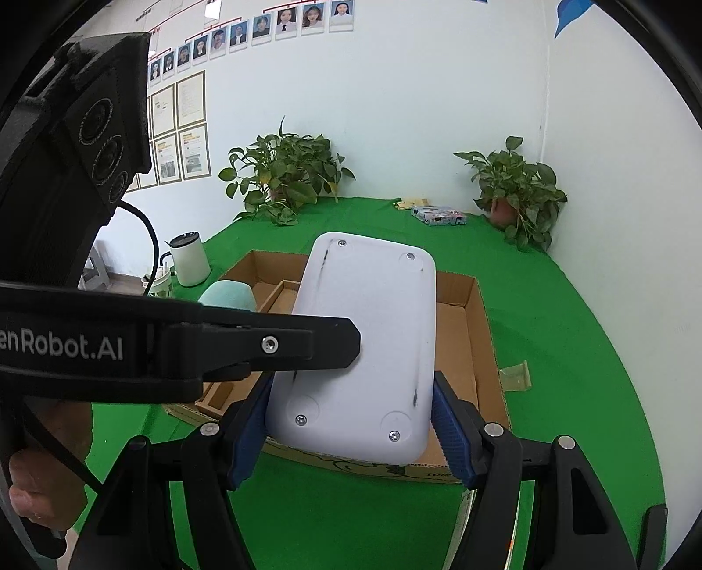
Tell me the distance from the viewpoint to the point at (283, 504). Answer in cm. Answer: 23.4 centimetres.
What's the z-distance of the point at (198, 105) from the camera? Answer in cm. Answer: 96.7 centimetres.
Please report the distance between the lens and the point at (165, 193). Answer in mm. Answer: 1318 millimetres.
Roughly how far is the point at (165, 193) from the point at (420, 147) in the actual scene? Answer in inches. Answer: 60.5 inches.
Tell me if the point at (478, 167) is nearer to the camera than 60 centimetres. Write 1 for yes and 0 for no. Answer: 0
